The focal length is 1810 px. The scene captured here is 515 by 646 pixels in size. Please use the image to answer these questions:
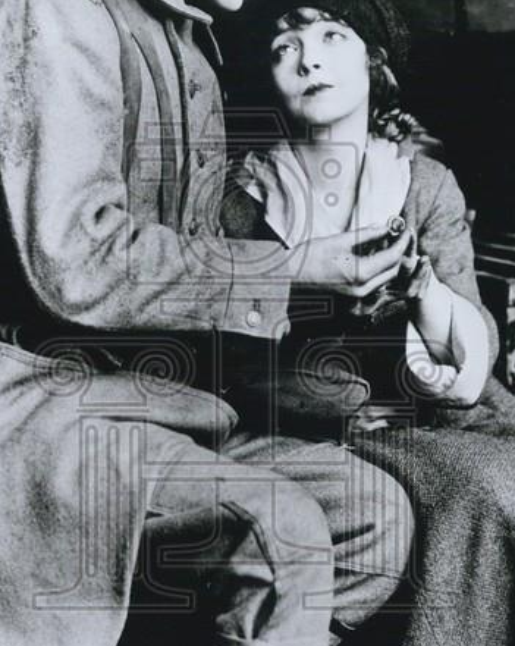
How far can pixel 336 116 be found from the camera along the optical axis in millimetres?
2577

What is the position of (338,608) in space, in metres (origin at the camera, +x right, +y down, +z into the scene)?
(0.11, 0.40, 2.53)

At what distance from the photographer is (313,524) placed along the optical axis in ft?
8.06

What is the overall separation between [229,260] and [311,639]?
526mm

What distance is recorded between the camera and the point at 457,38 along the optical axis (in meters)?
2.81

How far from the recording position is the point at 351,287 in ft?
8.28

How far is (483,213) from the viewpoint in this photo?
276cm

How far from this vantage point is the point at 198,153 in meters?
2.57

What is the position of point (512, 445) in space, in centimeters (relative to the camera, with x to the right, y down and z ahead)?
(37, 18, 260)

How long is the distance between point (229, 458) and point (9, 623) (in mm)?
377

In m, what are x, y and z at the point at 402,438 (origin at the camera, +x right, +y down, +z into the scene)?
(0.21, 0.16, 2.59)

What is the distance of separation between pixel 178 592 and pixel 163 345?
13.4 inches

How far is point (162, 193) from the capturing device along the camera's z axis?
100 inches

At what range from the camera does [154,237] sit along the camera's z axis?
245cm

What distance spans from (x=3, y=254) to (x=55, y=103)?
220 millimetres

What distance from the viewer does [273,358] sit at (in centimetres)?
255

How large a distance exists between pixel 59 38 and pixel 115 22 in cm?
9

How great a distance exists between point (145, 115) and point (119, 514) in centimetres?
55
